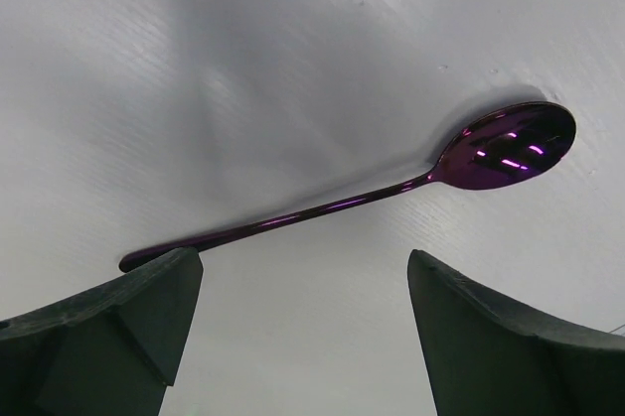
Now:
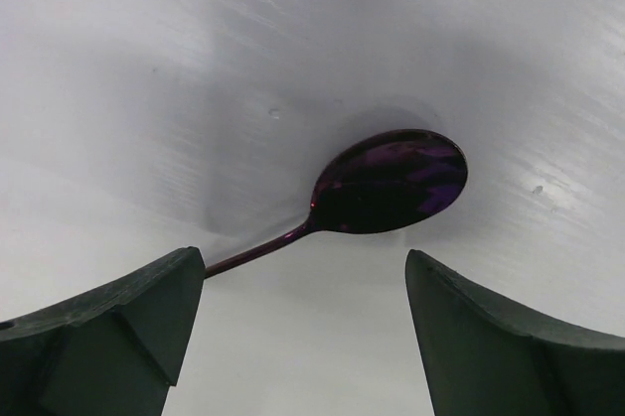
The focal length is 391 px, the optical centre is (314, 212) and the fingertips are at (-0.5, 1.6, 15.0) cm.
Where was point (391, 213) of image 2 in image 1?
[501, 174]
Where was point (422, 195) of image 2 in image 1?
[530, 159]
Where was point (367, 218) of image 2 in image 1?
[483, 175]
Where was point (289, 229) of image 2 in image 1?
[409, 178]
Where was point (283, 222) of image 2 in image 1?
[399, 173]
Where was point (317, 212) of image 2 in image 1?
[443, 165]
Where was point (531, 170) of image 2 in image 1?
[595, 153]
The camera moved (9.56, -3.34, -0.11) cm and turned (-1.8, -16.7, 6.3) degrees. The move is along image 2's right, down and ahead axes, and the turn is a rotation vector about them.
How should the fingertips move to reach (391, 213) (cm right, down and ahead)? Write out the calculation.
Match in image 1: (501, 174)
Lens distortion: small
Corrected for the turn = (501, 174) rotated by (1.8, 16.7, -6.3) degrees = (663, 120)
Shift in x = 663 − 391 = 272 px
Pixels from centre = 663 − 314 = 349 px
Depth = (focal length × move right − pixels from centre × move ahead) / shift = (391 × 9.56 − 349 × (-0.11)) / 272 = (3737.96 − (-38.39)) / 272 = 3776.35 / 272 = 13.9 cm
Right of the camera = (x − centre x) × depth / focal length = (391 − 314) × 13.9 / 391 = 2.7 cm
Down from the camera = (y − centre y) × depth / focal length = (213 − 212) × 13.9 / 391 = 0.0 cm
Offset = (right, down, depth) − fingertips = (2.7, 0.0, 13.9) − (-0.5, 1.6, 15.0) = (3.2, -1.6, -1.1) cm
Between the fingers? maybe
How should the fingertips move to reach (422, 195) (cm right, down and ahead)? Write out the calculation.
Match in image 1: (530, 159)
Lens distortion: small
Corrected for the turn = (530, 159) rotated by (1.8, 16.7, -6.3) degrees = (705, 95)
Shift in x = 705 − 422 = 283 px
Pixels from centre = 705 − 314 = 391 px
Depth = (focal length × move right − pixels from centre × move ahead) / shift = (391 × 9.56 − 391 × (-0.11)) / 283 = (3737.96 − (-43.01)) / 283 = 3780.97 / 283 = 13.4 cm
Right of the camera = (x − centre x) × depth / focal length = (422 − 314) × 13.4 / 391 = 3.7 cm
Down from the camera = (y − centre y) × depth / focal length = (195 − 212) × 13.4 / 391 = -0.6 cm
Offset = (right, down, depth) − fingertips = (3.7, -0.6, 13.4) − (-0.5, 1.6, 15.0) = (4.2, -2.2, -1.6) cm
Between the fingers? no
